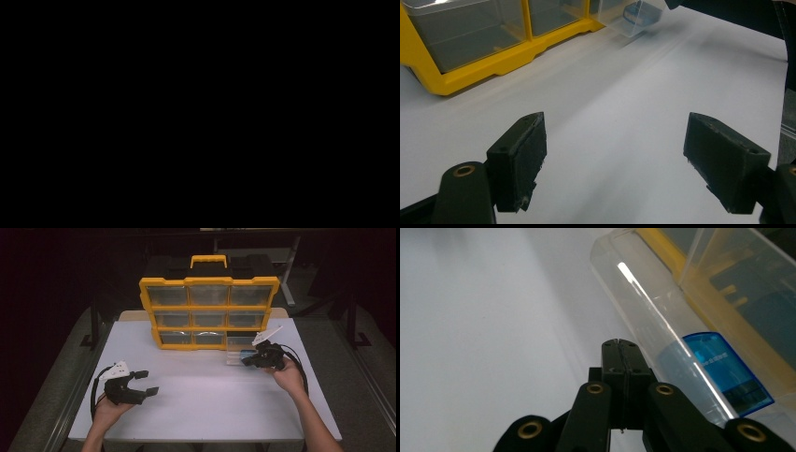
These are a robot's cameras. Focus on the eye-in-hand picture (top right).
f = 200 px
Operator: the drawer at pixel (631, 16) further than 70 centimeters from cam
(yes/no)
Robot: no
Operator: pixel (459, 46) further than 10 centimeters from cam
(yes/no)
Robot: yes
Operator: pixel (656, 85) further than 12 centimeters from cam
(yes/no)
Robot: yes
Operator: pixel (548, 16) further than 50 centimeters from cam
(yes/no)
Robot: no
